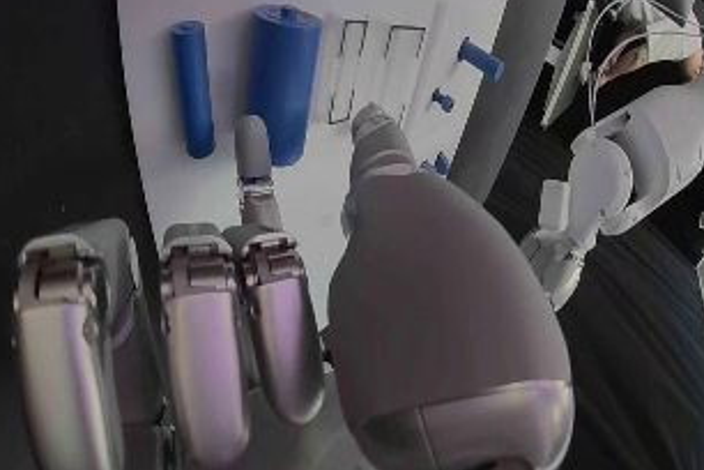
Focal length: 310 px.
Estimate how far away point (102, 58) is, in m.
0.101
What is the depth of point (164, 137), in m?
0.136
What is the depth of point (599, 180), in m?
0.270
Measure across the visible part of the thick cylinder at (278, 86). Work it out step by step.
Physical size ≈ 3.0 cm
Opposite edges: (249, 84), (313, 90)
Size in pixels = √((313 − 249)² + (90 − 84)²) = 64 px
